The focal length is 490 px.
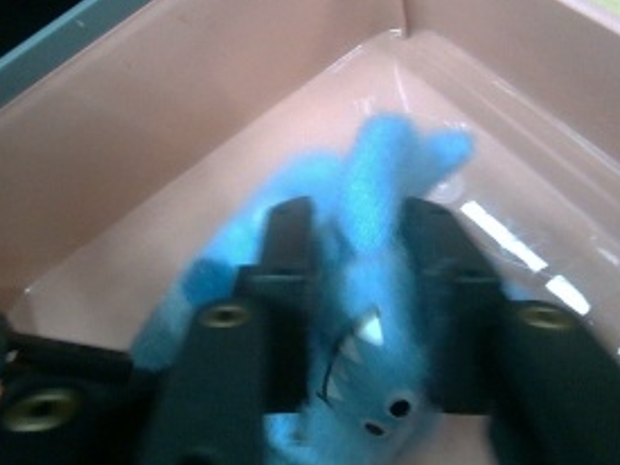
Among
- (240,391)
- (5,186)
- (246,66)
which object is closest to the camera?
(240,391)

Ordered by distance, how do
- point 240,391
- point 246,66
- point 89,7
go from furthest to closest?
point 246,66 > point 89,7 > point 240,391

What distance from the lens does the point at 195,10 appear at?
18.0 cm

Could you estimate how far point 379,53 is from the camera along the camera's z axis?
0.228 metres

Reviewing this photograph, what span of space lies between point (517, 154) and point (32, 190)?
191 mm

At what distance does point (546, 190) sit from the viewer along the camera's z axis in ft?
0.590

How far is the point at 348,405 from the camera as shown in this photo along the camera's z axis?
3.40 inches

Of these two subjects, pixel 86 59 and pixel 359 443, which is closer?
pixel 359 443

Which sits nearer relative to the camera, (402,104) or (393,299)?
(393,299)

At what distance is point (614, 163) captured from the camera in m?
0.175

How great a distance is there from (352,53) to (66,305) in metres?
0.175

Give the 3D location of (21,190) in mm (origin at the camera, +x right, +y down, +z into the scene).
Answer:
(-114, -16, 191)

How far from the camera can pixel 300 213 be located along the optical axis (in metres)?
0.099

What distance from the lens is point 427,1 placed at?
0.208 metres

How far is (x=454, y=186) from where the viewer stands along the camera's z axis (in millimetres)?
191

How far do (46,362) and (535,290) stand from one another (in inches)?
5.81

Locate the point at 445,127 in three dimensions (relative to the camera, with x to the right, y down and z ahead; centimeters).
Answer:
(5.5, -4.3, 20.0)

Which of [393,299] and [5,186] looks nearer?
[393,299]

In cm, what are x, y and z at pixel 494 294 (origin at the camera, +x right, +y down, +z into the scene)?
(2.8, 0.9, 7.4)

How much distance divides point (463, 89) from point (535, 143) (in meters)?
0.039

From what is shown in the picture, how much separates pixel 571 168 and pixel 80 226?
0.669 ft

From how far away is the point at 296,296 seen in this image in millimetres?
76

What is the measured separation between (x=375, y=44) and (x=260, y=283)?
0.186 metres
